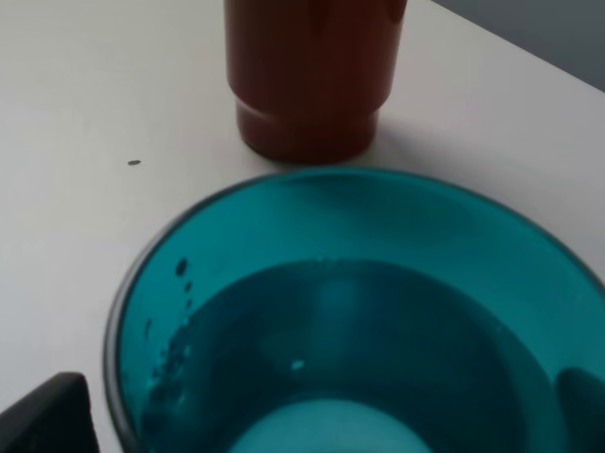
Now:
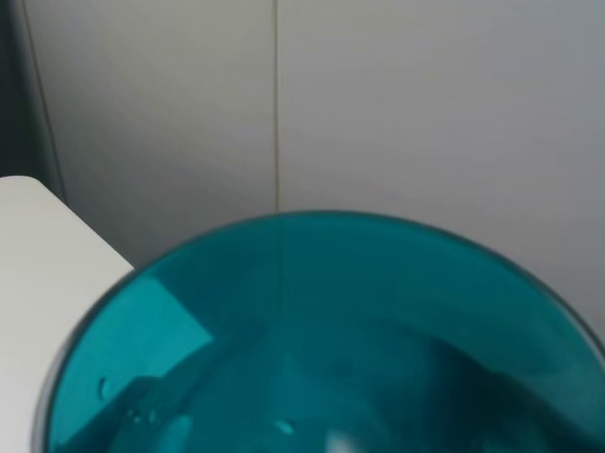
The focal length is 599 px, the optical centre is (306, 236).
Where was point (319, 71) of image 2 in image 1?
out of view
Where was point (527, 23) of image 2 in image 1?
out of view
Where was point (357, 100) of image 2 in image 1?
out of view
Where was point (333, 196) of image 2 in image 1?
out of view
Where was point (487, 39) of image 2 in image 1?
out of view
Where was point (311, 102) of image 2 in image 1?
out of view
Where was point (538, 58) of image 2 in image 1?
out of view
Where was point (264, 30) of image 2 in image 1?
out of view
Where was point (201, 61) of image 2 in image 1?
out of view
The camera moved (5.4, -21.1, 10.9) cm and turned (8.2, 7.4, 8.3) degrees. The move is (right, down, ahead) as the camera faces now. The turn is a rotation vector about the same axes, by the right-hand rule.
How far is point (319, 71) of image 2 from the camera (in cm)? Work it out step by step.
In image 1: out of view, so can't triangulate
Estimated depth ≈ 36.3 cm
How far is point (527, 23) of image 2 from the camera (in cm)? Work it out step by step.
In image 1: out of view, so can't triangulate
Estimated depth ≈ 27.2 cm
